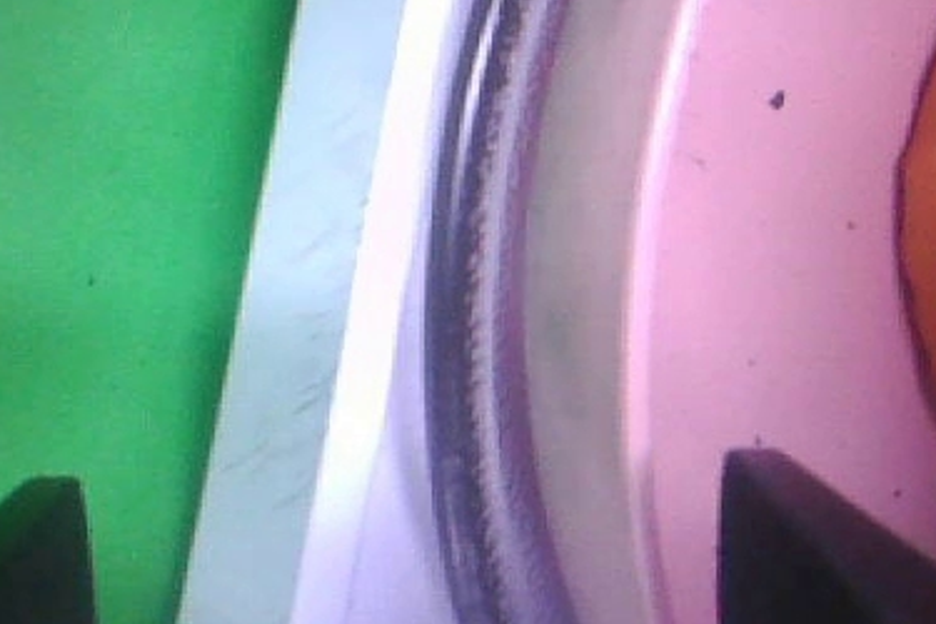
Q: Based on the wrist camera image, which vertical direction must the end effector shift to point directly at the pink plate located at <767, 170>?
A: Per the wrist feed, pointing the jaws at the pink plate located at <767, 170> needs a move up.
Q: Relative to my gripper, is the pink plate located at <767, 170> on the left or the right?
A: With the gripper as reference, the pink plate located at <767, 170> sits to the right.
Q: Project the fingertip-to-pink plate located at <767, 170> vector onto the approach axis: how long is it (inches)?
A: For the fingertips to be even with the pink plate located at <767, 170>, the arm must advance 2.8 in.
